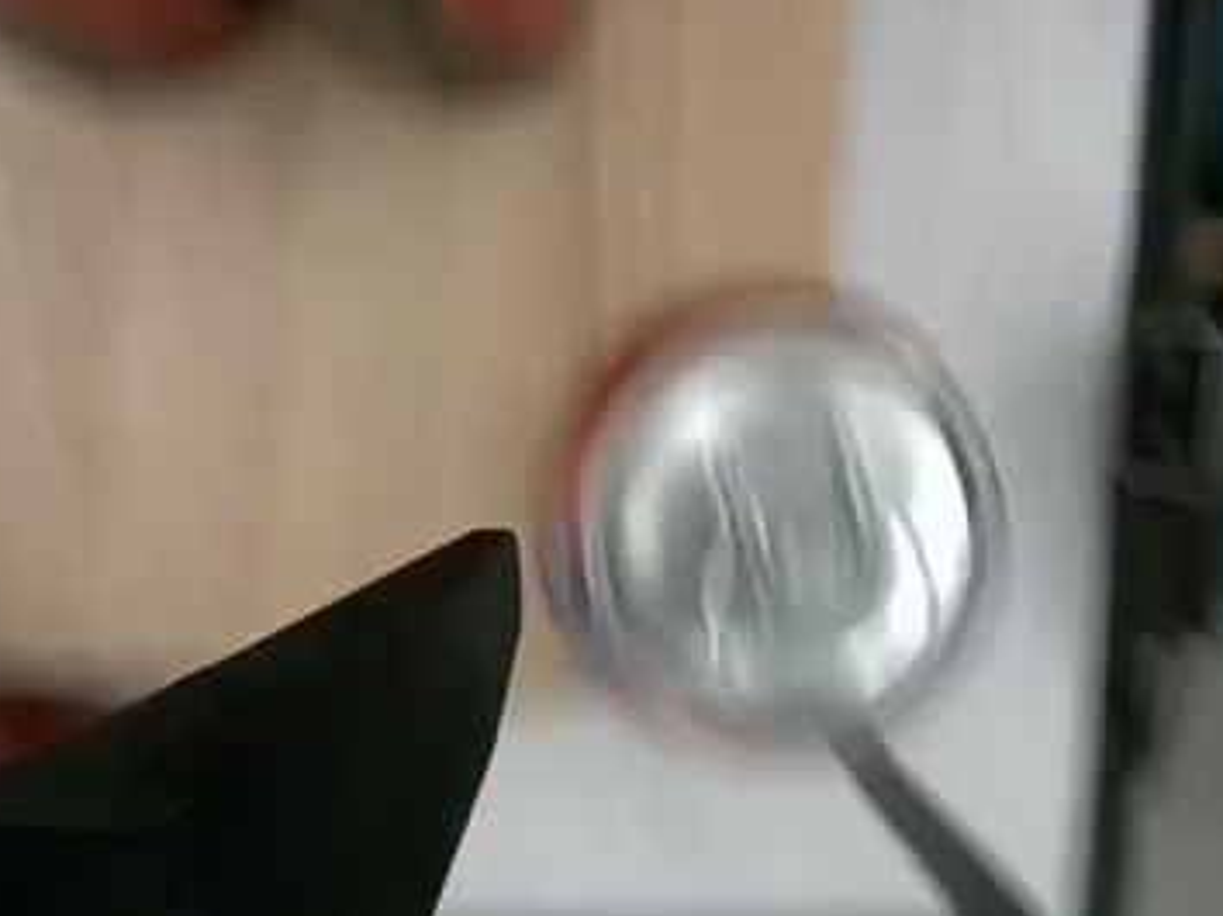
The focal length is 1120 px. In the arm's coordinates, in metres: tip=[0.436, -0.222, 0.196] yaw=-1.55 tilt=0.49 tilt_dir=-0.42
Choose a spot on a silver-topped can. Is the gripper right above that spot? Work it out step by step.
Silver-topped can: at (782, 523)
Spot straight below the gripper: (689, 528)
Gap right in the picture ≈ 0.021 m
Gap up in the picture ≈ 0.002 m
Picture right, in the arm's axes = (cos(yaw), sin(yaw)) = (cos(-1.55), sin(-1.55)) = (0.021, -1.000)
Picture up, in the arm's axes = (-sin(yaw), cos(yaw)) = (1.000, 0.021)
Move = gap right × picture right + gap up × picture up = 0.021 × (0.021, -1.000) + 0.002 × (1.000, 0.021) = (0.002, -0.021) m
New position = tip + move = (0.436, -0.222) + (0.002, -0.021) = (0.438, -0.243) m
Length of the move = √(0.002² + (-0.021)²) = 0.021 m
Lined up (within 0.02 m)? 0.021 ≥ 0.02, so no
